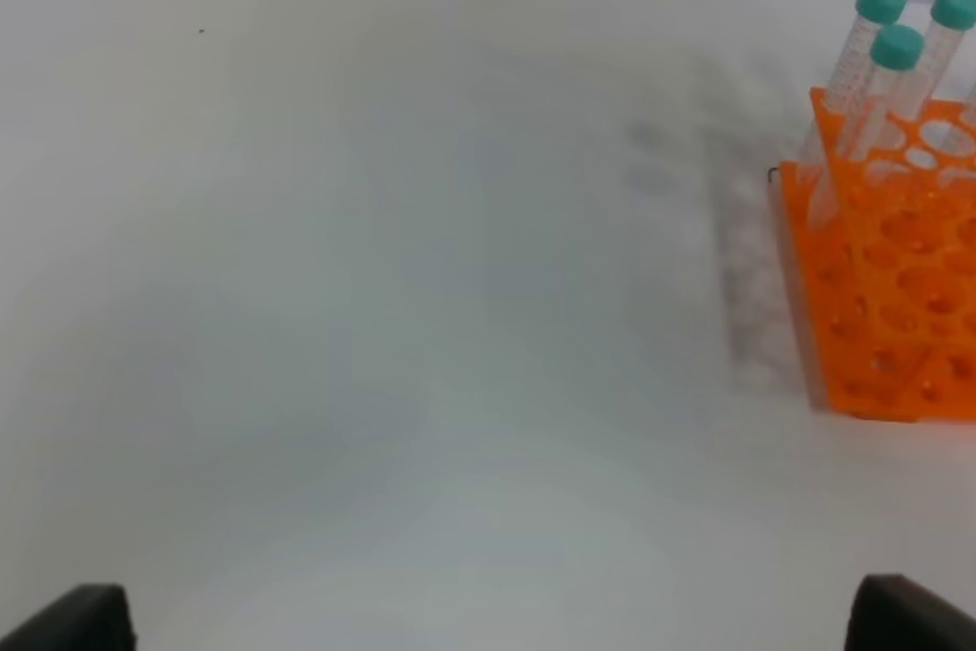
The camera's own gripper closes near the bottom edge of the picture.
Is the rack located at (898, 299) still farther away than 30 inches along the line the tool tip is pointing? Answer yes or no.
Answer:
No.
Is the rack located at (898, 299) right of the gripper or left of it?
Answer:
right
